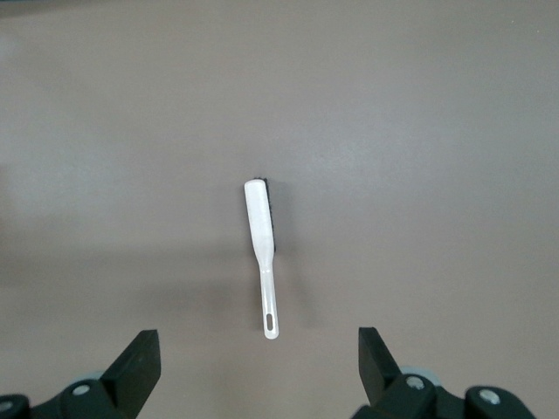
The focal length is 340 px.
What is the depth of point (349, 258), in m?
0.64
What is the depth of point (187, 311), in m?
0.66
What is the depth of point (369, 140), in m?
0.62
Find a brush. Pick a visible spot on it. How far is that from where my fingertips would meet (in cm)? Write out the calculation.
Where the fingertips would meet: at (259, 333), depth ≈ 16.4 cm
Brush: at (257, 196), depth ≈ 60.0 cm
Ahead = object depth − fingertip depth = 60.0 − 16.4 = 43.6 cm
Right of the fingertips ≈ -3.2 cm
Down from the fingertips ≈ -8.5 cm
Straight-line distance = √(ahead² + right² + down²) = √(43.6² + (-3.2)² + (-8.5)²) = 44.5 cm
